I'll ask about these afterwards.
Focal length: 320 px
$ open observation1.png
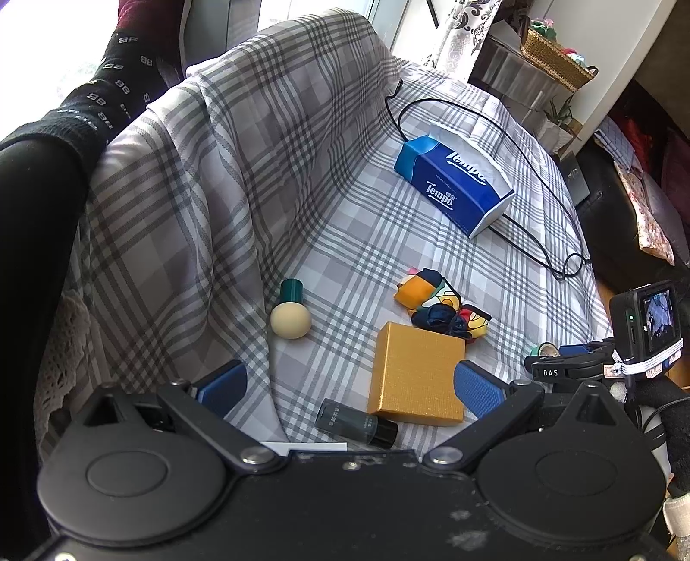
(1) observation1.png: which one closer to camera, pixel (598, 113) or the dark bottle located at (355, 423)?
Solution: dark bottle located at (355, 423)
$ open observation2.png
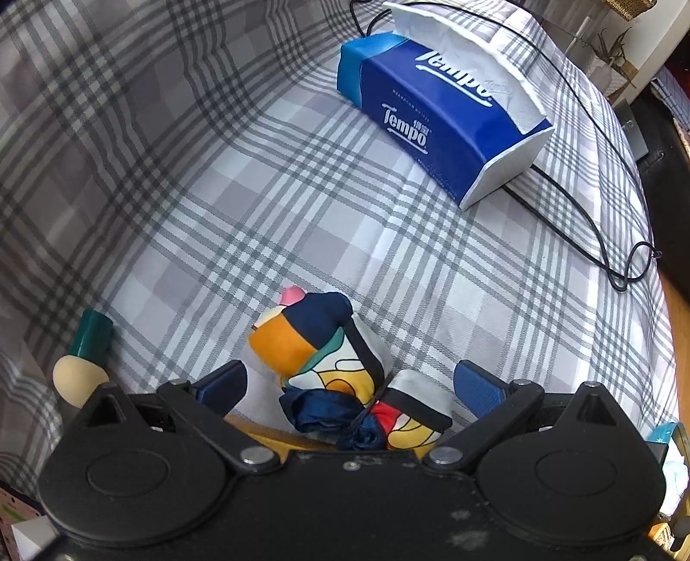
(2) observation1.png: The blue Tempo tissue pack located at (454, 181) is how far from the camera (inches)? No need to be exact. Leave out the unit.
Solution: 16
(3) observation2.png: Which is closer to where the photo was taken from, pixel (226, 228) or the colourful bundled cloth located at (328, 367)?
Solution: colourful bundled cloth located at (328, 367)
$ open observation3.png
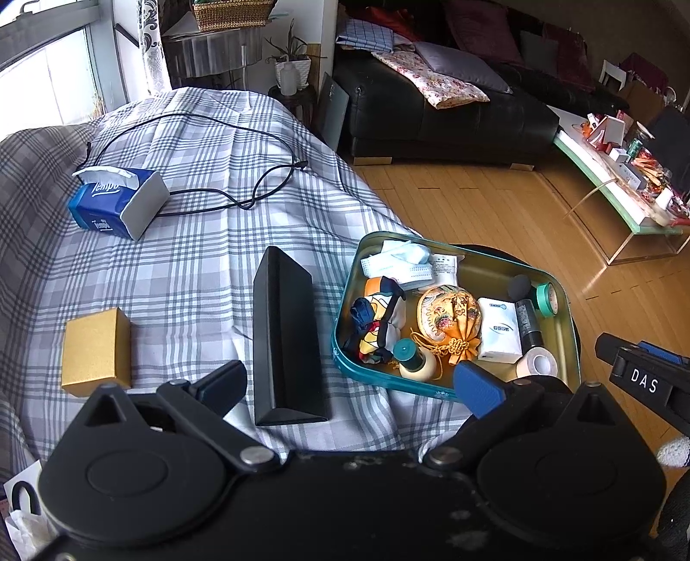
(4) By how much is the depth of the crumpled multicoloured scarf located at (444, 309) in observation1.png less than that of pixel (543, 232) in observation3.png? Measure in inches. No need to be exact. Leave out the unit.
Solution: 31
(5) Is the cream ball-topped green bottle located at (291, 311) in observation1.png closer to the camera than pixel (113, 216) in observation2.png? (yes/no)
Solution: no
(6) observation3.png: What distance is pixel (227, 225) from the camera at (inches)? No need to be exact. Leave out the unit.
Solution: 16
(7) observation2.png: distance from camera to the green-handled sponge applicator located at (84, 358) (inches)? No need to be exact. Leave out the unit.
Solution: 5
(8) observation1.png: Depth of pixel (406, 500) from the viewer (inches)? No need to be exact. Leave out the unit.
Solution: 2
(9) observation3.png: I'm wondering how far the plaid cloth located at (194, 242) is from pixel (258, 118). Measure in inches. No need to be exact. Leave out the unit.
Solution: 15
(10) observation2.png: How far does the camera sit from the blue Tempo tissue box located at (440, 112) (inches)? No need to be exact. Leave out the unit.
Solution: 7
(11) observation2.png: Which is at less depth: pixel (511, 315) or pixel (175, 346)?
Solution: pixel (175, 346)
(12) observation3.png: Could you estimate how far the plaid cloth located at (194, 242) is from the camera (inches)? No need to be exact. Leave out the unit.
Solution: 15
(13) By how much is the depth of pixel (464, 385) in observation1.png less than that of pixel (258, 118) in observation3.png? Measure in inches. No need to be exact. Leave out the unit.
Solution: 20
